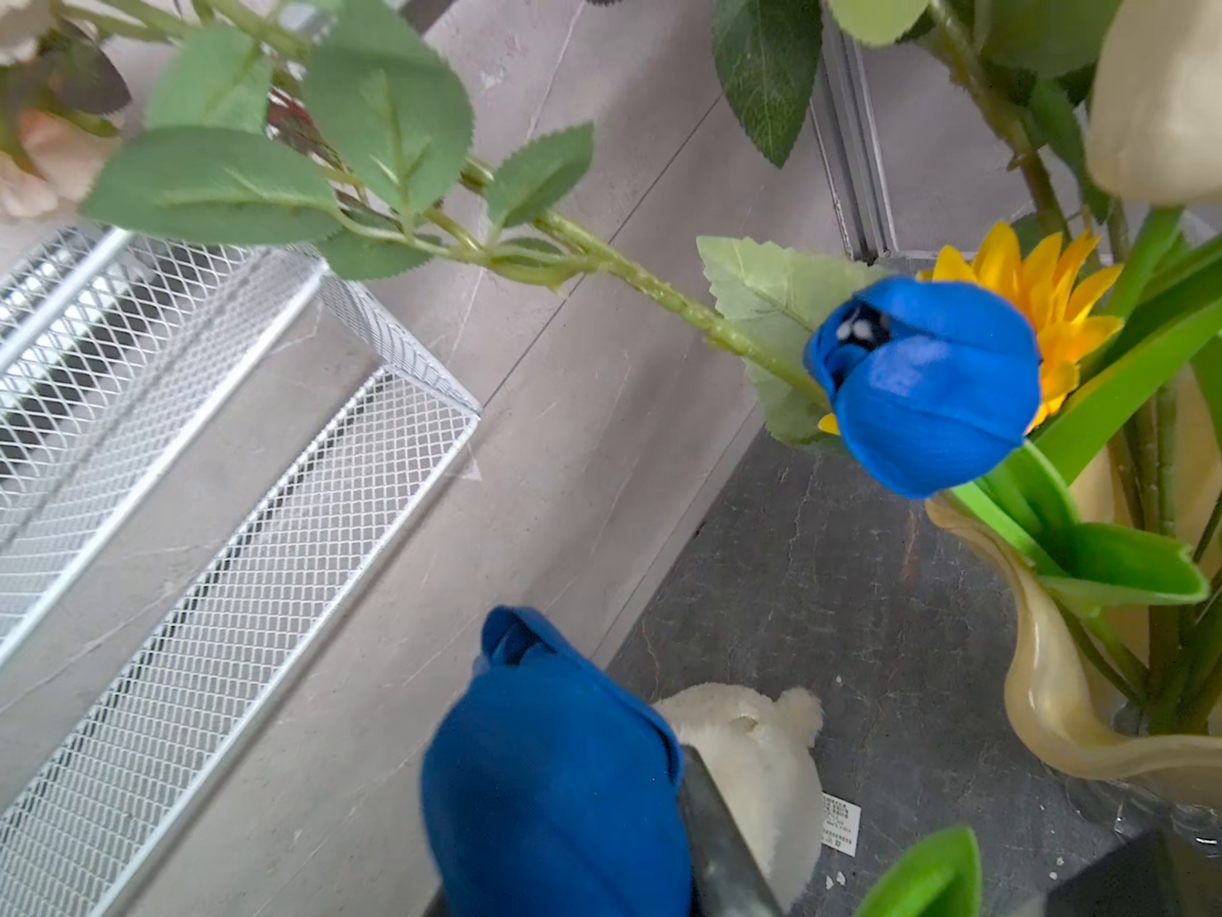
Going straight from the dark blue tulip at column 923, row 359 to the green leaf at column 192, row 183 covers 148 mm.
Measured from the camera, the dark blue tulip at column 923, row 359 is 91 mm away.
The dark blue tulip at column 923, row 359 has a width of 36 mm.
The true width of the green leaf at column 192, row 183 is 25 mm.
